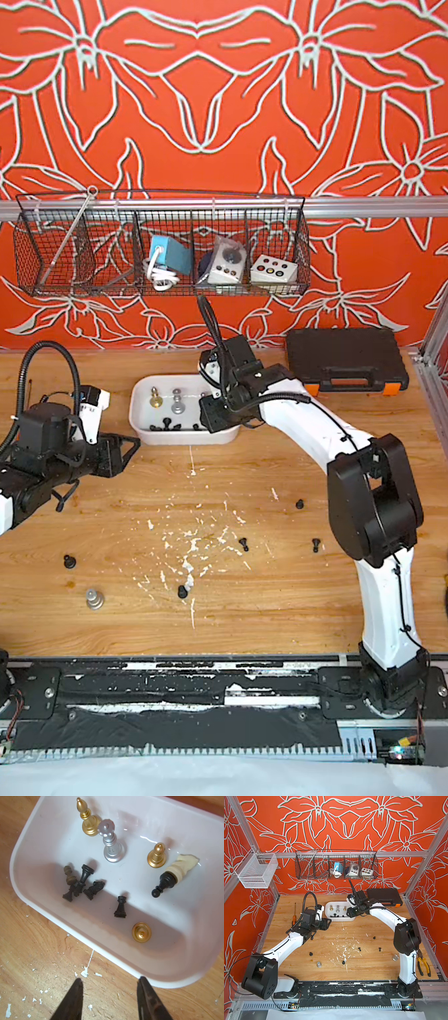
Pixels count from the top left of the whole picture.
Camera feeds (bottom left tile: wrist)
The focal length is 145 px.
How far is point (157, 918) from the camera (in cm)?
20.1
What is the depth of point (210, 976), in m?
0.184
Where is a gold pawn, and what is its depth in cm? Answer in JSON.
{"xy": [157, 855], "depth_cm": 18.6}
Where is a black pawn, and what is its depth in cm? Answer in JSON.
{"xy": [164, 883], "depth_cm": 18.7}
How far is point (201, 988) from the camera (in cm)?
18.4
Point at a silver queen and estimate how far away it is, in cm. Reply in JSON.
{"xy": [111, 841], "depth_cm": 17.7}
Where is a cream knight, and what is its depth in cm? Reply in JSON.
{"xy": [182, 867], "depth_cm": 18.7}
